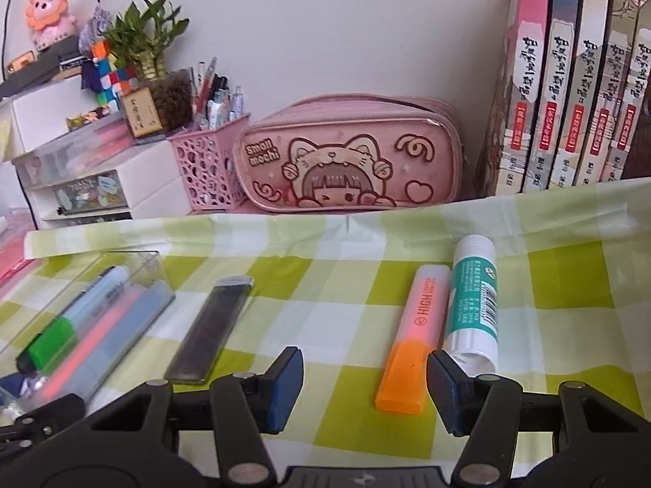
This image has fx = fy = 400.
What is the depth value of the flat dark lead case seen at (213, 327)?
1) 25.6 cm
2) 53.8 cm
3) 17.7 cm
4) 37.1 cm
1) 25.6 cm
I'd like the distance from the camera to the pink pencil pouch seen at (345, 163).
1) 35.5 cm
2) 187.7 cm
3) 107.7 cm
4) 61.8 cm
1) 35.5 cm
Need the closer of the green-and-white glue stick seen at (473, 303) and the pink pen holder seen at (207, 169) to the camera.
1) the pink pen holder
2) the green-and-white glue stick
2) the green-and-white glue stick
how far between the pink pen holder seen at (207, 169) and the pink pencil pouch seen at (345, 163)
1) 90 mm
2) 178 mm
2) 178 mm
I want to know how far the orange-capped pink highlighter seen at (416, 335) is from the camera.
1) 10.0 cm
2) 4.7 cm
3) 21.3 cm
3) 21.3 cm
